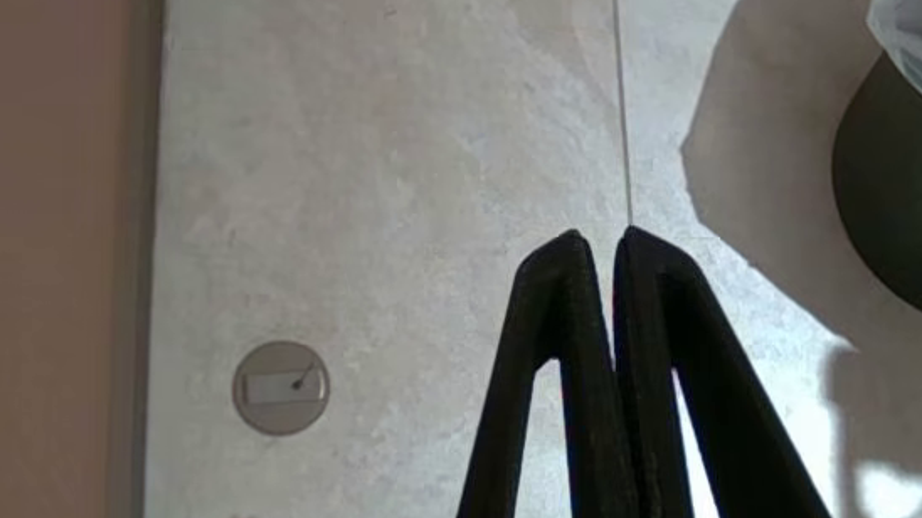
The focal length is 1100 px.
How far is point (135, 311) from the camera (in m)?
0.657
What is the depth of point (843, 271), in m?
0.697
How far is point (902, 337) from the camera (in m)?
0.688
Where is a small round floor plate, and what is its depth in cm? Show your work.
Location: (283, 391)
Edge pixels: (233, 388), (328, 388)
Apparent size = 328 - 233 = 95 px
Physical size ≈ 5.7 cm
Distance from the camera = focal length · physical size / apparent size = 1100 · 5.7 / 95 = 66.0 cm
